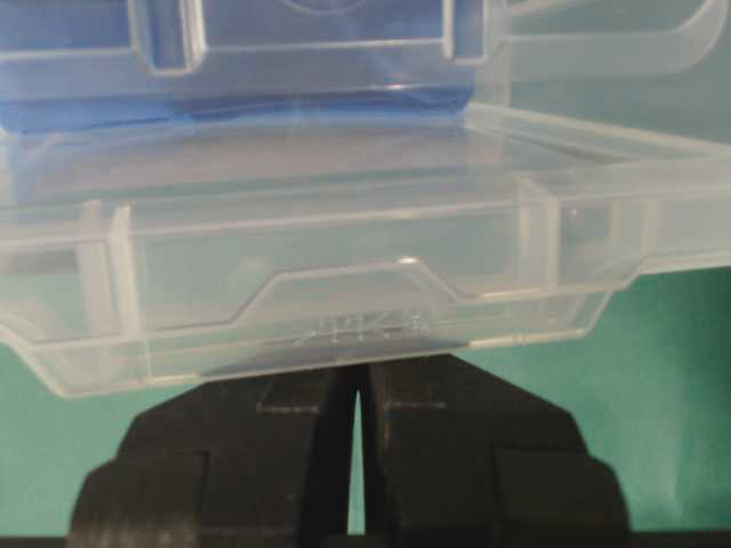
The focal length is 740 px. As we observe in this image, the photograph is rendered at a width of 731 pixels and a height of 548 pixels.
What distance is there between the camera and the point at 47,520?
0.293 m

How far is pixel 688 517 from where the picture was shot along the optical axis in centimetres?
36.2

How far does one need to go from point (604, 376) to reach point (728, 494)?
3.86 inches

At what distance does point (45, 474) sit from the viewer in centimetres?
28.8

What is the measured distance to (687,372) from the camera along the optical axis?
34.0cm

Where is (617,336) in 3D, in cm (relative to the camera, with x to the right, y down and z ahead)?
(11.3, 2.3, 32.9)

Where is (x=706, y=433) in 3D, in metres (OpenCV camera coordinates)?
(0.163, 0.070, 0.350)

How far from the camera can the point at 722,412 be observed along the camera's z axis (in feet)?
1.145

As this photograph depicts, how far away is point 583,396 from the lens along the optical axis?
333 millimetres

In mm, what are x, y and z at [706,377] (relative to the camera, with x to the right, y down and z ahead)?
(159, 43, 342)

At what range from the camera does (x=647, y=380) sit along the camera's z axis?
0.337 m

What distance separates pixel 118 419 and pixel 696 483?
0.880 feet

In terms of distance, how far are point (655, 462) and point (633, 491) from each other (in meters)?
0.017

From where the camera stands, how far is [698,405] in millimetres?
346

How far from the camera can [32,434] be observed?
283 millimetres

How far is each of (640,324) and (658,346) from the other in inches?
0.59

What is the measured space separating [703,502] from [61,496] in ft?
0.962

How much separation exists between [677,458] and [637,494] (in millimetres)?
26
